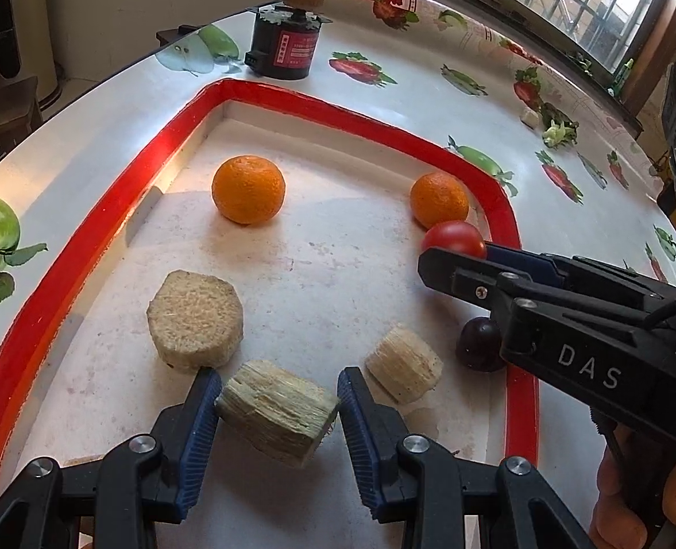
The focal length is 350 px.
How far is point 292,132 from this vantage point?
21.6 cm

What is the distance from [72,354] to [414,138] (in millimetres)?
224

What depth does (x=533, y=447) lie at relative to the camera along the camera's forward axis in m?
0.12

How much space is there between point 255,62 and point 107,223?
215mm

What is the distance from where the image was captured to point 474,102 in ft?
1.30

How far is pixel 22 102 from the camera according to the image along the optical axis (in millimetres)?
560

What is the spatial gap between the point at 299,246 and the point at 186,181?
0.07m

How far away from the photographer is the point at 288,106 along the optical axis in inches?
8.20

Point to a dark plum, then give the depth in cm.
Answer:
(479, 341), 15.5 cm

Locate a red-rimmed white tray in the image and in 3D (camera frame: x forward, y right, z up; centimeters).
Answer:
(77, 248), at (11.0, -9.9, 1.1)

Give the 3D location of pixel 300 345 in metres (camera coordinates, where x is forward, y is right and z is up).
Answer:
(0.145, -0.015, -0.029)

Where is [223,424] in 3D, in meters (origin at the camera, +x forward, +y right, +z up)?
(0.117, -0.040, -0.055)

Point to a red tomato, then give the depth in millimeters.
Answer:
(454, 239), 163 millimeters

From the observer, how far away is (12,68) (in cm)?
87.2

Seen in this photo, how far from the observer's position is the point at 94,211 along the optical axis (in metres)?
0.12

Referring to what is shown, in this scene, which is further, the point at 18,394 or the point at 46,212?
the point at 46,212

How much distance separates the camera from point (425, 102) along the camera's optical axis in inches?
13.28

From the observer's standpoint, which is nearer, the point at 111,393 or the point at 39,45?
the point at 111,393

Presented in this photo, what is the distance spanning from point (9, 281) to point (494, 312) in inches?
8.28

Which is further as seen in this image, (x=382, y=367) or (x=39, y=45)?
(x=39, y=45)
